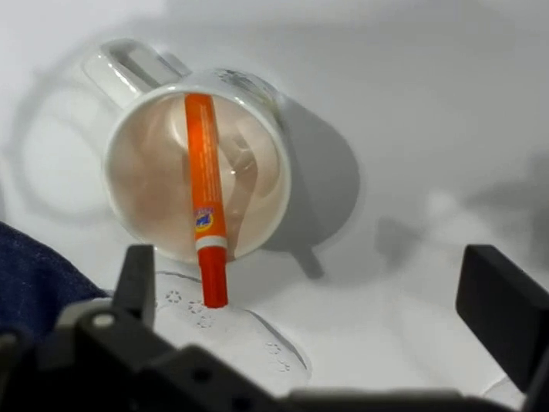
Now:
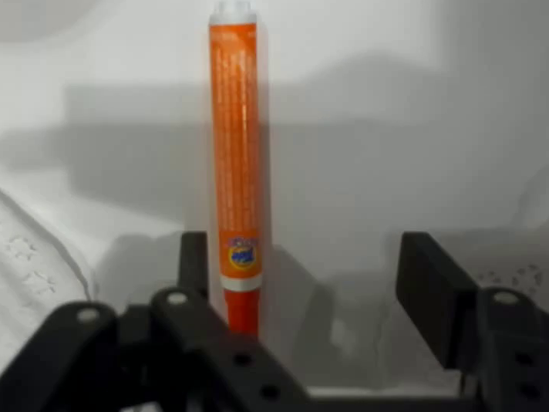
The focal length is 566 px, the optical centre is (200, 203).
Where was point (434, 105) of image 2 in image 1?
hidden
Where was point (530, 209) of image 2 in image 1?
out of view
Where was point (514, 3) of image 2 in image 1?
out of view
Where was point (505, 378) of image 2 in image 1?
on the gripper
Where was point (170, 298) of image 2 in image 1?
on the gripper
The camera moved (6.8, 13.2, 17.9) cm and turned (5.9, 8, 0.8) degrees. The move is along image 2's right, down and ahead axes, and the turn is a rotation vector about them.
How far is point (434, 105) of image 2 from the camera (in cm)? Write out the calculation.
Same point in image 1: hidden, so can't triangulate
Estimated depth: about 20.6 cm
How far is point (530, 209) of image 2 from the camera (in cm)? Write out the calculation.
Same point in image 1: out of view, so can't triangulate
Estimated depth: about 21.7 cm
